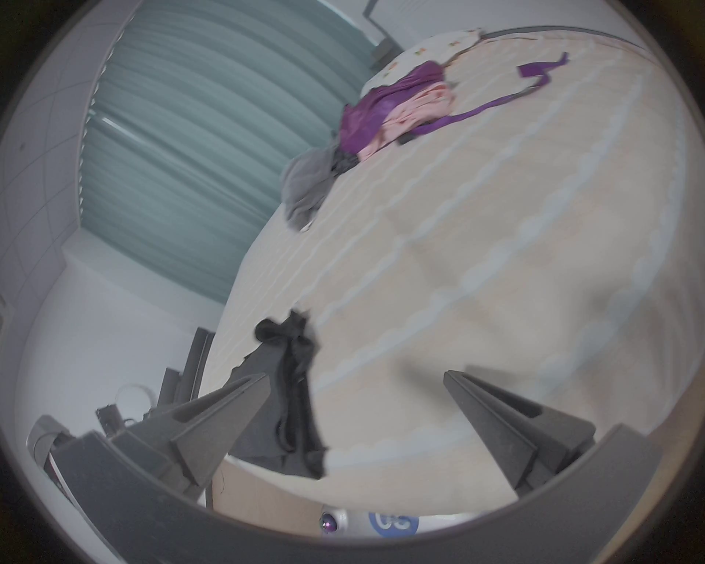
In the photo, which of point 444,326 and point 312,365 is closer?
point 444,326

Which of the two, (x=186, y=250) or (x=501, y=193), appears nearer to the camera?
(x=501, y=193)

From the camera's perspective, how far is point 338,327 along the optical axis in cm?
20.6

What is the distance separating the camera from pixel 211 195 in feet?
4.563

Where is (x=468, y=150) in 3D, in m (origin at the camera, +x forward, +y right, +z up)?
(0.169, 0.133, 0.150)

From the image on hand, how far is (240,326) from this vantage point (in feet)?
1.850

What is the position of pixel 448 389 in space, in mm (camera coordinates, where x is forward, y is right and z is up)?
(84, 50, -55)

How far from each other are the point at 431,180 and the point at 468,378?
0.207m

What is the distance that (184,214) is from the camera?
143.9cm

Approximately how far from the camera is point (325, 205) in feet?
1.424

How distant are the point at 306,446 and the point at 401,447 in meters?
0.102

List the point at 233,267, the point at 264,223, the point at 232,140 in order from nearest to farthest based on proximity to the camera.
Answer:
the point at 232,140, the point at 264,223, the point at 233,267

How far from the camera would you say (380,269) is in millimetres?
196

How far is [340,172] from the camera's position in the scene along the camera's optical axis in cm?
46.1

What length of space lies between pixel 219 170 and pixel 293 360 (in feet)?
5.890

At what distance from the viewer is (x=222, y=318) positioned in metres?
0.997

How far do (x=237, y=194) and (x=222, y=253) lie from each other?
0.729 m

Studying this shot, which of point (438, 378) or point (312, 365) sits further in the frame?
point (312, 365)

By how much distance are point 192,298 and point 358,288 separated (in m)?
2.892

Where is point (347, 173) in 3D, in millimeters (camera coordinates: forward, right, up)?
(432, -10, 268)

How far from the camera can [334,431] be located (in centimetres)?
14.5

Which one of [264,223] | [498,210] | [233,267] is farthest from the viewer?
[233,267]

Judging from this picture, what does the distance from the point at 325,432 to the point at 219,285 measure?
2.636 meters
